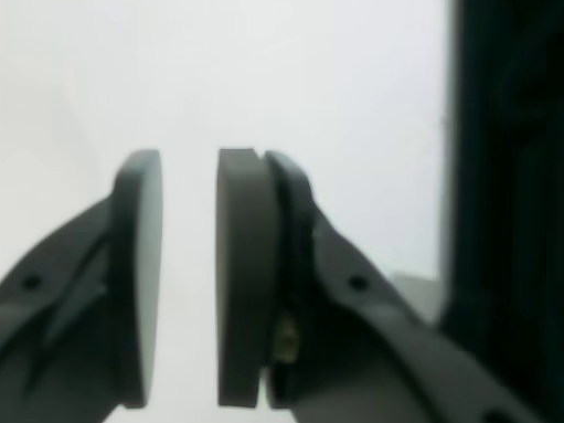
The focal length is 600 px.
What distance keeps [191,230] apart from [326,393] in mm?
90

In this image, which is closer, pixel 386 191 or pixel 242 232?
pixel 242 232

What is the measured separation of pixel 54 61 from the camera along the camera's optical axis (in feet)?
0.545

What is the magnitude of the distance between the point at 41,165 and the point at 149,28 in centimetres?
5.3

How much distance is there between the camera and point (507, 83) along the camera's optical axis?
0.709ft

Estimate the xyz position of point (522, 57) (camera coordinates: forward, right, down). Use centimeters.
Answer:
(22.0, 8.1, -5.3)

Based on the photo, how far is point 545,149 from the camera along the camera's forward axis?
222 millimetres

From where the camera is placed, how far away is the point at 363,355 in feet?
0.258

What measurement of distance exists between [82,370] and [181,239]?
8.7 centimetres

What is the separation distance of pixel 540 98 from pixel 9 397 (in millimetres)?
206

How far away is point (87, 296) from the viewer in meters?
0.082

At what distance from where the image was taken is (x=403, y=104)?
0.198 meters

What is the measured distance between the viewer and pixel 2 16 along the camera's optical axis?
164 millimetres

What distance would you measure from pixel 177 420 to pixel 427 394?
0.105 metres

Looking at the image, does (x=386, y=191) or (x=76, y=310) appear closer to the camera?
(x=76, y=310)

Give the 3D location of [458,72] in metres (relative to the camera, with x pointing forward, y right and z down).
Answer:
(0.208, 0.057, -0.046)

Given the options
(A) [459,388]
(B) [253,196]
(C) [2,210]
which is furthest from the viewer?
(C) [2,210]

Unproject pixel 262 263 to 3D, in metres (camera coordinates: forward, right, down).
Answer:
(0.093, -0.003, 0.008)

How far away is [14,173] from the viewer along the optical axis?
156 millimetres

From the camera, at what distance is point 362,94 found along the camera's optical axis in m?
0.193

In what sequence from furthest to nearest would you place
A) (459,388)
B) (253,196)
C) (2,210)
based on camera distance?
1. (2,210)
2. (253,196)
3. (459,388)

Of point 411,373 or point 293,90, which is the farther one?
point 293,90

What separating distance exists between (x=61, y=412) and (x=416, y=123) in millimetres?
149
